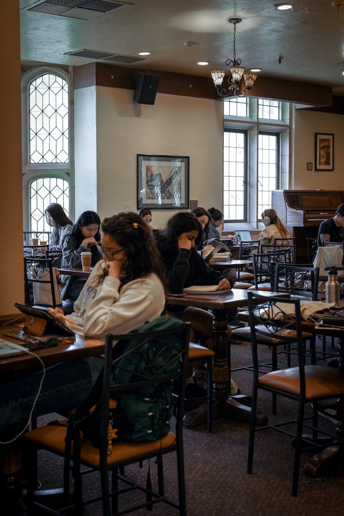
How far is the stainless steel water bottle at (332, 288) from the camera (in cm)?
357.4
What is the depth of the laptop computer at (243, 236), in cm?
1031.2
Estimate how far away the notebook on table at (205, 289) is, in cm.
395.3
